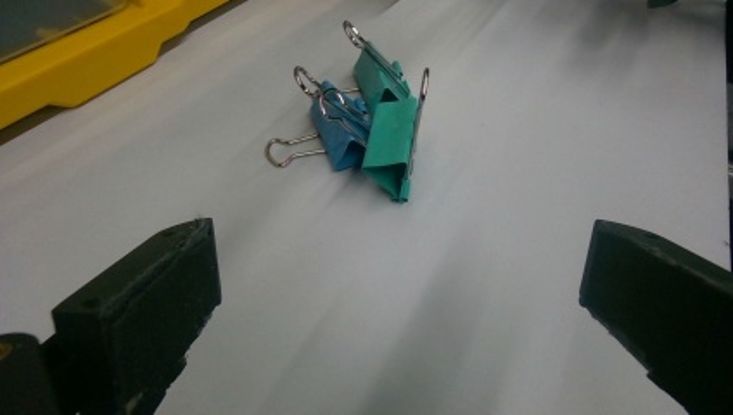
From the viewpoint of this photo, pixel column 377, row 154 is 6.2 in away.
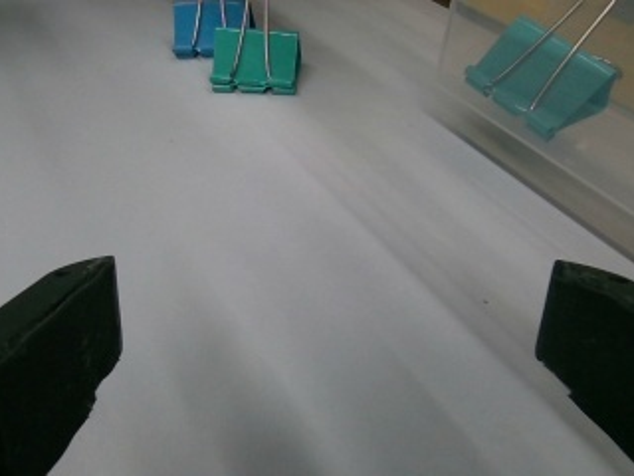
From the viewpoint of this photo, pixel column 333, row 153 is 7.3 in away.
